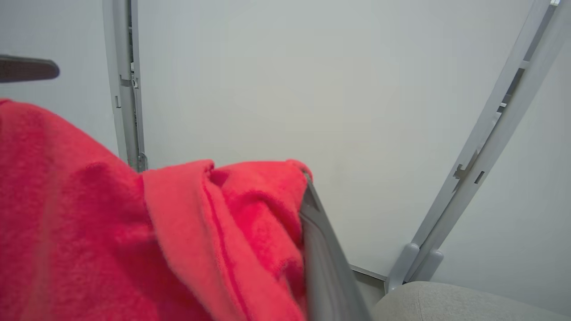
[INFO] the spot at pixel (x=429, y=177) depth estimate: 58 cm
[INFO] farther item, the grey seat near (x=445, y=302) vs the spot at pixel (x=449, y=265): the spot at pixel (x=449, y=265)
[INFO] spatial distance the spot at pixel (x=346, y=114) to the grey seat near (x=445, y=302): 46 cm
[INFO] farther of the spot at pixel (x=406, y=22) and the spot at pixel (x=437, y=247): the spot at pixel (x=437, y=247)
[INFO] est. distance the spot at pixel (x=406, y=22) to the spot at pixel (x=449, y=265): 69 cm
